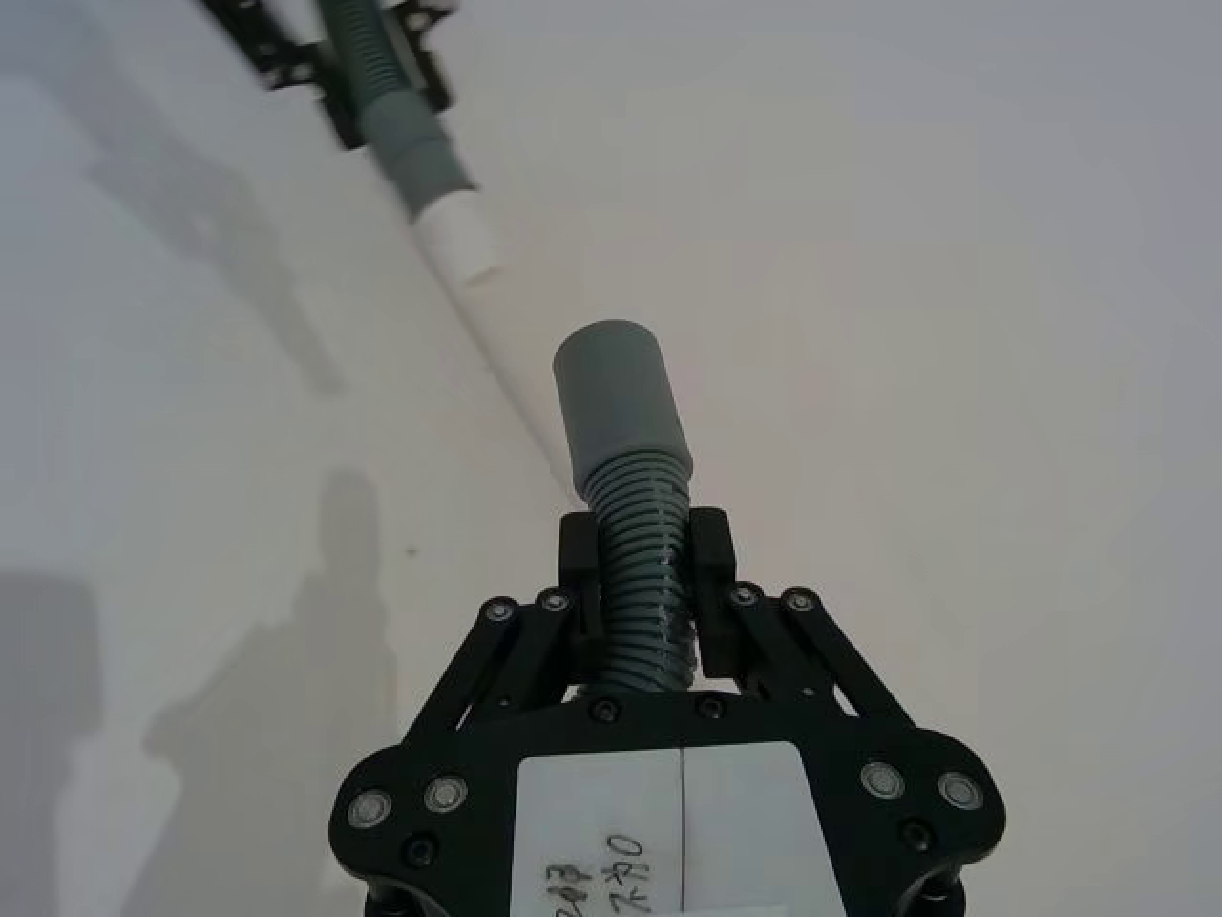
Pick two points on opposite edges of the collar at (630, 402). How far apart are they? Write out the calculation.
Actual size ~ 2.6 cm
Endpoints: (564, 421), (671, 391)
Apparent size = sqrt((671 - 564)**2 + (421 - 391)**2) = 111 px
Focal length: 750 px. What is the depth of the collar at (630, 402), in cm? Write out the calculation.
Distance from the camera = focal length * actual size / apparent size = 750 * 2.6 / 111 = 17.6 cm
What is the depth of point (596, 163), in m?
0.467
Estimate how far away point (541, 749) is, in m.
0.116
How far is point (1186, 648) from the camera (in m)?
0.405
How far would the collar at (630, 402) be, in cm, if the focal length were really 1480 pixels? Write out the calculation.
Distance from the camera = focal length * actual size / apparent size = 1480 * 2.6 / 111 = 34.7 cm
